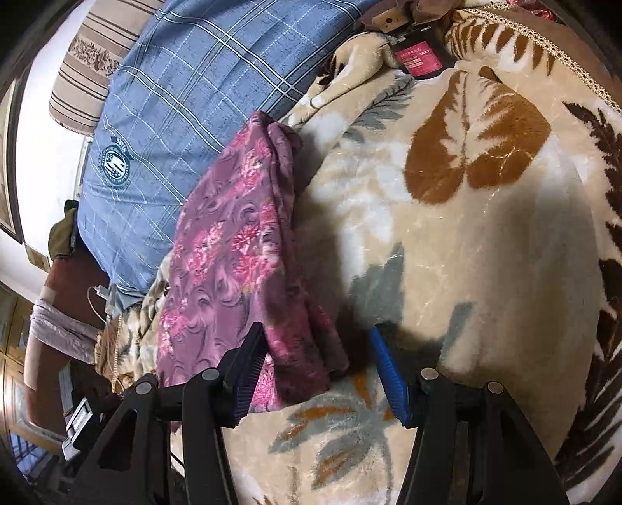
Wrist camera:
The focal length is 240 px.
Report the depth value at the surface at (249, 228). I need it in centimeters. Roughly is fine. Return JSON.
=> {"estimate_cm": 15}
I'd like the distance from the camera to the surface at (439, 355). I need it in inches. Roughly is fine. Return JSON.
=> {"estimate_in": 4}
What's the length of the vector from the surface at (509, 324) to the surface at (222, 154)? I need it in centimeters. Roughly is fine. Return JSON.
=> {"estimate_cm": 29}
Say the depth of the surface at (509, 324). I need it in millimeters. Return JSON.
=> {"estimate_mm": 64}
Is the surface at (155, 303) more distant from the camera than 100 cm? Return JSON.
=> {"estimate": false}
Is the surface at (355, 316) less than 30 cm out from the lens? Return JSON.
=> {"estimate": true}
